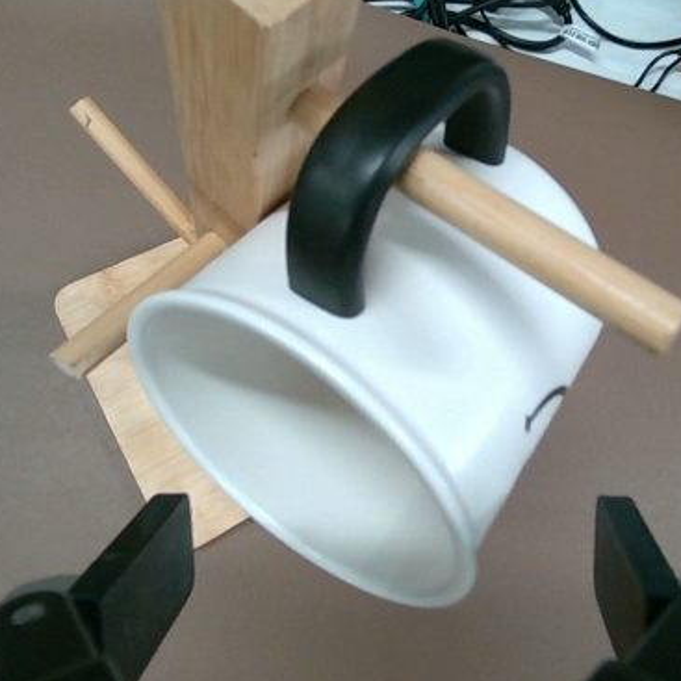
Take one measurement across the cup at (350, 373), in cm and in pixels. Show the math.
True span ≈ 7.8 cm
Endpoints: (197, 275), (514, 479)
Span in pixels = √((514 - 197)² + (479 - 275)²) = 377 px
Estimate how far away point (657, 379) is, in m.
0.48
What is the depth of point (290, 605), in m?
0.39
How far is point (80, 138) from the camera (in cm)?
43.9
